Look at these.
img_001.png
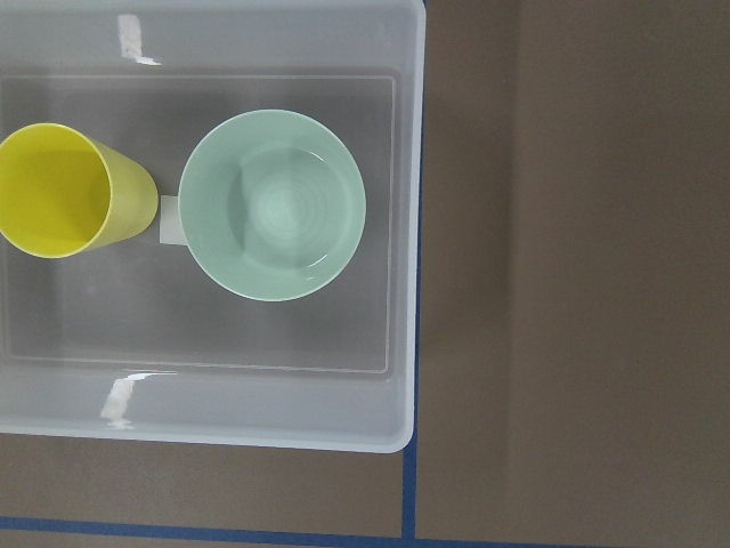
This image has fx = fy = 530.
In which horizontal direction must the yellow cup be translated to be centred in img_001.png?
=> right
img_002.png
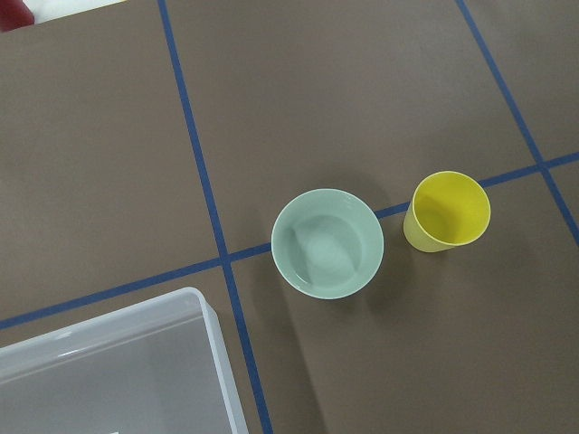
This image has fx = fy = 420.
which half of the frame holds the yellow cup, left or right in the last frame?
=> right
